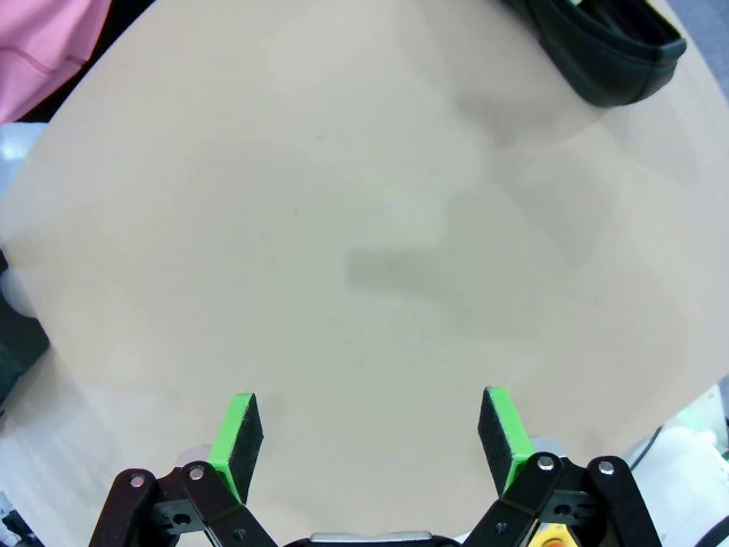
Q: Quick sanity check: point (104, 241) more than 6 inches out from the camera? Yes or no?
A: Yes.
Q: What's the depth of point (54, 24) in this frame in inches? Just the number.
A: 12.6
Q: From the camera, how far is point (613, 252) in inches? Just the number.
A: 11.1
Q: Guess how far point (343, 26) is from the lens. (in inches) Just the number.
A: 11.0
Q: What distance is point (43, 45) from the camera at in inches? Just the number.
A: 13.0
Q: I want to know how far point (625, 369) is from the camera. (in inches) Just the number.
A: 11.7
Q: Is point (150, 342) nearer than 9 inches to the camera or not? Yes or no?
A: No.
